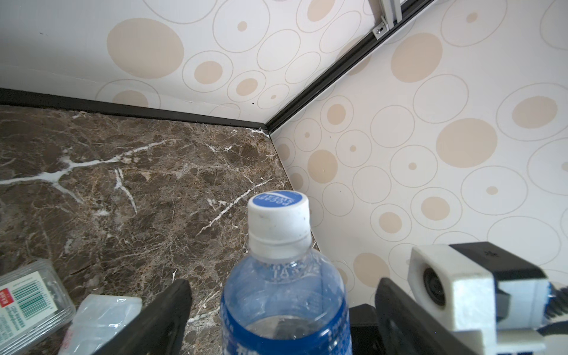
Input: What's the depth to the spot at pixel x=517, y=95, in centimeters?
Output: 40.8 centimeters.
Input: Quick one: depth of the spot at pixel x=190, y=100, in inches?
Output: 17.8 inches.
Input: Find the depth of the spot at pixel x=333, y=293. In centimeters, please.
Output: 8.9 centimeters.
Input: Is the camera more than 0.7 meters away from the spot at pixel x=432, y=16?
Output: Nope.
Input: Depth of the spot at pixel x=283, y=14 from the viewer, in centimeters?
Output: 36.0 centimeters.
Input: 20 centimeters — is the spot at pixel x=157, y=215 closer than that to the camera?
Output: Nope.
